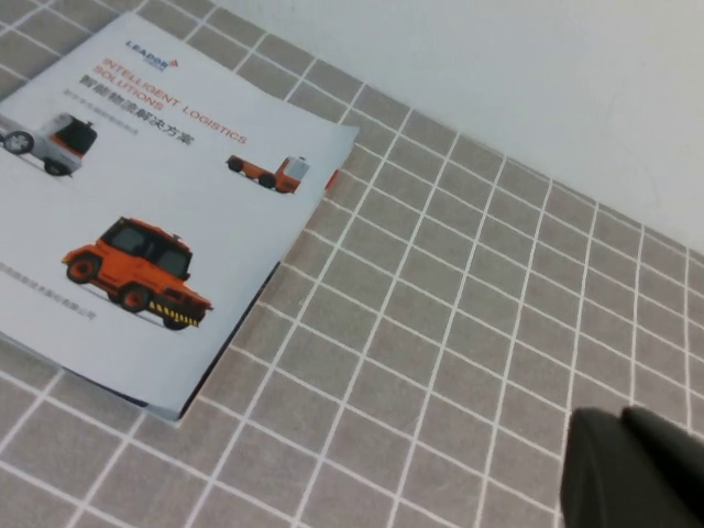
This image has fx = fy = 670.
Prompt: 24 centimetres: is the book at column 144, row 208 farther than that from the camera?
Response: yes

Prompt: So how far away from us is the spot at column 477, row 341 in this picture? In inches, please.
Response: 18.5 inches

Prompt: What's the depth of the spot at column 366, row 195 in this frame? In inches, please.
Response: 20.5 inches

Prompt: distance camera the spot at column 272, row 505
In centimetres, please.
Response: 35.0 centimetres

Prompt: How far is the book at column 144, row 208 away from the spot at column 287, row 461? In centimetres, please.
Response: 18.9 centimetres

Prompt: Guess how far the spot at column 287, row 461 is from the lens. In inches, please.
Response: 14.5 inches

